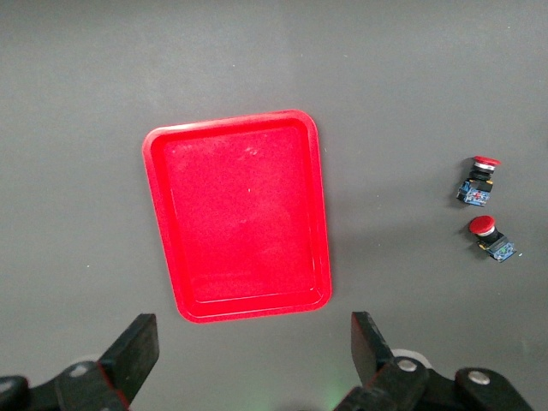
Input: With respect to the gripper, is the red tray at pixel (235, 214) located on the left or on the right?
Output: Left.
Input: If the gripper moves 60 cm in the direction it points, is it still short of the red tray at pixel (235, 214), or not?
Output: No.
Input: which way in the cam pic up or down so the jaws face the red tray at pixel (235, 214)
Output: Up.
